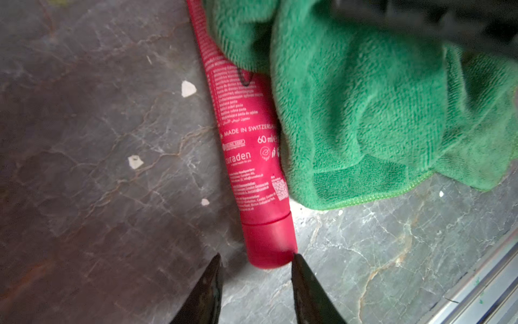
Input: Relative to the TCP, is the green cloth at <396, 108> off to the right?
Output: Yes
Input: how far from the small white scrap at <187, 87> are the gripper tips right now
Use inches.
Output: 4.0 in
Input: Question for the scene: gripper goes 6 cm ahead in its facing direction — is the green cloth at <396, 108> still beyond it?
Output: No
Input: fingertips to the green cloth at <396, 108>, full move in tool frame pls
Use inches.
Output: 2.6 in right, 2.8 in up and 1.0 in forward
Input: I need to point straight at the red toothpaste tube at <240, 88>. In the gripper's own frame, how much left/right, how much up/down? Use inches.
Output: 0.3 in left and 3.0 in up
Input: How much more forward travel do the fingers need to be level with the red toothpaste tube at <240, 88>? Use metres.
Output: 0.033 m
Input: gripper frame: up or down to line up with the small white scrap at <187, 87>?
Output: Up
